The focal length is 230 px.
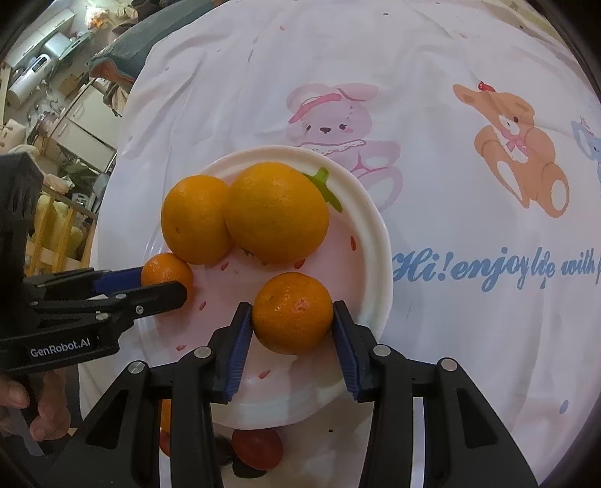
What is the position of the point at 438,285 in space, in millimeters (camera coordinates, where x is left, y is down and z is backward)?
(-80, 20, -108)

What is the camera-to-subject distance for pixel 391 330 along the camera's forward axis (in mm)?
113

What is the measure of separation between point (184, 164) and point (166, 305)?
0.15 metres

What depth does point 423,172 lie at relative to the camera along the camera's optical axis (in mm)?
128

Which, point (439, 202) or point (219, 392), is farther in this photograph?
point (439, 202)

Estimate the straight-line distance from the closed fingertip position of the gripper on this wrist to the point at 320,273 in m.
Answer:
0.03

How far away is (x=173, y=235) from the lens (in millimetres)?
142

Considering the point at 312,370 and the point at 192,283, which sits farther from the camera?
the point at 192,283

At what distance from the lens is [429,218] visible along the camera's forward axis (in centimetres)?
12.0

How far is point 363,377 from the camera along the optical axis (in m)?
0.07

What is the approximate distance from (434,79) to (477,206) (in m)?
0.14

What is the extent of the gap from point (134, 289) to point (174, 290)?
29 millimetres

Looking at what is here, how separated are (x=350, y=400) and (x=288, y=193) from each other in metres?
0.12

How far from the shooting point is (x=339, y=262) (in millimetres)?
136

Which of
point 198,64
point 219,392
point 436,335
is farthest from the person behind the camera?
point 198,64

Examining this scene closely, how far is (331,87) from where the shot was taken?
18.3 cm

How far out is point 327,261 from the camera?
0.464 ft

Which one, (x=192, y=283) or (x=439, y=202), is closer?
(x=439, y=202)

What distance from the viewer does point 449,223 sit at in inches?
4.44

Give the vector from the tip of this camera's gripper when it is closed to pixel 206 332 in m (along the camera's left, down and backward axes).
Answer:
(0.066, 0.026, -0.032)

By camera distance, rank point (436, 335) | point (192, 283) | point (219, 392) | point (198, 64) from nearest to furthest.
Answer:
point (219, 392) → point (436, 335) → point (192, 283) → point (198, 64)

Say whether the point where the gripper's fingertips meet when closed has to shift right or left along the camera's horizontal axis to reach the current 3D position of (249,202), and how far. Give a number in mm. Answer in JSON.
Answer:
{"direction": "left", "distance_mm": 23}

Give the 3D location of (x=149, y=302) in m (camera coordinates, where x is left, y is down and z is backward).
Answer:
(0.085, 0.031, -0.117)

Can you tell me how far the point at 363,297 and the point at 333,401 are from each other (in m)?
0.06

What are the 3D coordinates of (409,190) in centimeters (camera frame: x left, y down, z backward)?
(-7.4, -3.7, -13.0)

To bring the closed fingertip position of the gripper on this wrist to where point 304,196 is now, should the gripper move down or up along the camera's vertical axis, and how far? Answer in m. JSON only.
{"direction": "up", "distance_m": 0.063}

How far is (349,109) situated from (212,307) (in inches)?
7.78
